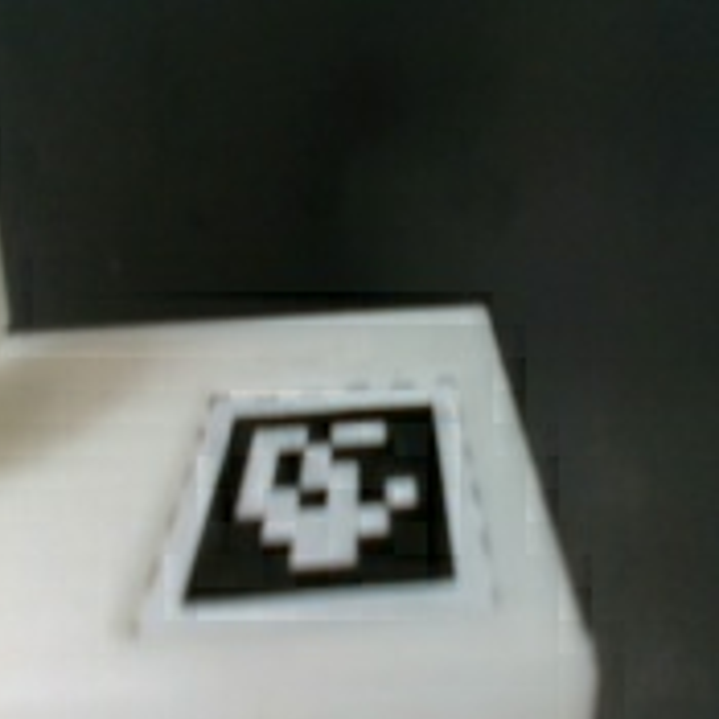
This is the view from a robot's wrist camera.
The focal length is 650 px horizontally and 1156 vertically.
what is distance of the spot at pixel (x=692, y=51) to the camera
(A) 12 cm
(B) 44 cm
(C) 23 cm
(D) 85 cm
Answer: A
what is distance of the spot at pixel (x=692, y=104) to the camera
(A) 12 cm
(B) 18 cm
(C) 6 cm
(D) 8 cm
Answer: A
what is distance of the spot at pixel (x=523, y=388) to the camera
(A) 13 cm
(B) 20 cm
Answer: A
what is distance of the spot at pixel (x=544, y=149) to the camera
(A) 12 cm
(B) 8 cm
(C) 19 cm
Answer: A
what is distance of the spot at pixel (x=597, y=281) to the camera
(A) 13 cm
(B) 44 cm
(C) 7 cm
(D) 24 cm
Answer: A
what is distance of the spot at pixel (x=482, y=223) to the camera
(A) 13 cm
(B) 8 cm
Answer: A
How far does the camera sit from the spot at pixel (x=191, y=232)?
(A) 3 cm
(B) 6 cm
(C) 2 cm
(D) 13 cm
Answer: D
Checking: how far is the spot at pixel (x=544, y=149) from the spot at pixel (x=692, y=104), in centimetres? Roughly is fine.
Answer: 3 cm
